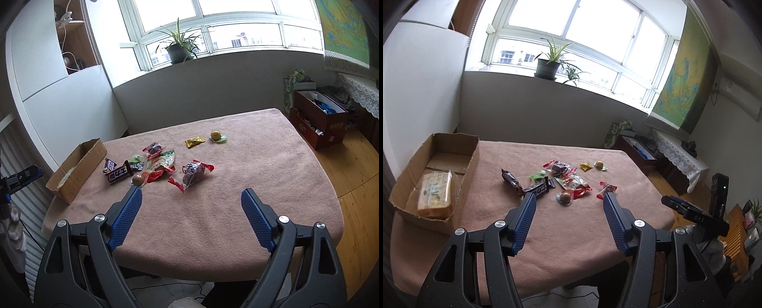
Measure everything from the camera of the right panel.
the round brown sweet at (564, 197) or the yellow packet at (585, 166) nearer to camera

round brown sweet

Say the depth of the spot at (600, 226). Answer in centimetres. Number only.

30.2

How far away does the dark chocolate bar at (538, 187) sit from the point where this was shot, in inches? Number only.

12.3

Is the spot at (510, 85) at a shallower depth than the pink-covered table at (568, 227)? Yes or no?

No.

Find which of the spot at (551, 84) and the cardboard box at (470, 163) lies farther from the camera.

spot at (551, 84)

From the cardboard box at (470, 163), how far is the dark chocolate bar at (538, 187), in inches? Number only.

6.4

